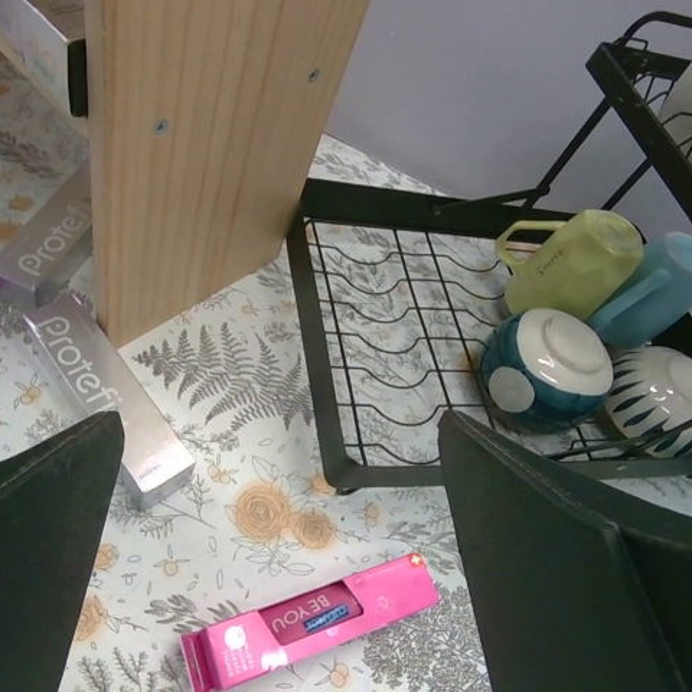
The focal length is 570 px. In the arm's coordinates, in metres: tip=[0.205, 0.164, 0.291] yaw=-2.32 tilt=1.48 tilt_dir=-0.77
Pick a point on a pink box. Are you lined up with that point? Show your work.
Pink box: pixel (232, 652)
Spot straight below the gripper: (185, 613)
Error right in the picture ≈ 0.029 m
Error up in the picture ≈ -0.027 m
Picture right, in the arm's axes = (cos(yaw), sin(yaw)) = (cos(-2.32), sin(-2.32)) = (-0.681, -0.732)
Picture up, in the arm's axes = (-sin(yaw), cos(yaw)) = (0.732, -0.681)
Move = error right × picture right + error up × picture up = 0.029 × (-0.681, -0.732) + (-0.027) × (0.732, -0.681) = (-0.040, -0.003) m
Target = tip + move = (0.205, 0.164) + (-0.040, -0.003) = (0.165, 0.161) m
Distance to move = √((-0.040)² + (-0.003)²) = 0.040 m
Lined up (within 0.02 m)? 0.040 ≥ 0.02, so no
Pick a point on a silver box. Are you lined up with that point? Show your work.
Silver box: pixel (49, 248)
Spot straight below the gripper: (185, 613)
Error right in the picture ≈ -0.140 m
Error up in the picture ≈ 0.260 m
Picture right, in the arm's axes = (cos(yaw), sin(yaw)) = (cos(-2.32), sin(-2.32)) = (-0.681, -0.732)
Picture up, in the arm's axes = (-sin(yaw), cos(yaw)) = (0.732, -0.681)
Move = error right × picture right + error up × picture up = -0.140 × (-0.681, -0.732) + 0.260 × (0.732, -0.681) = (0.286, -0.075) m
Target = tip + move = (0.205, 0.164) + (0.286, -0.075) = (0.491, 0.089) m
Distance to move = √(0.286² + (-0.075)²) = 0.296 m
Lined up (within 0.02 m)? 0.296 ≥ 0.02, so no
